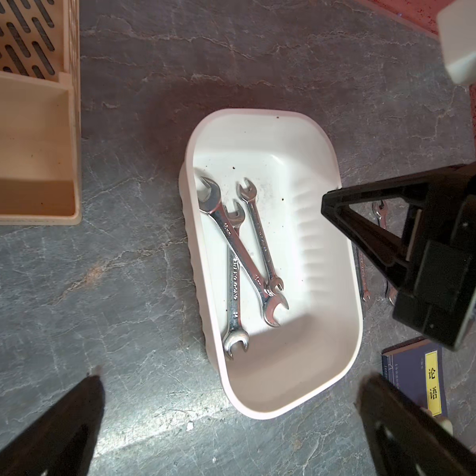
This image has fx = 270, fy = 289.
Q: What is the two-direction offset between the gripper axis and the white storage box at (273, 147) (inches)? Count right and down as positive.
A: [1.8, -1.4]
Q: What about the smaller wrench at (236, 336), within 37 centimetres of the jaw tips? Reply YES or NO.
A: YES.
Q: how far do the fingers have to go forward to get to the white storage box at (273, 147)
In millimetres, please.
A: 250
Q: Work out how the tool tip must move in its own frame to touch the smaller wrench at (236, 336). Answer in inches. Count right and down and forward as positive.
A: [0.2, 4.8, 5.5]
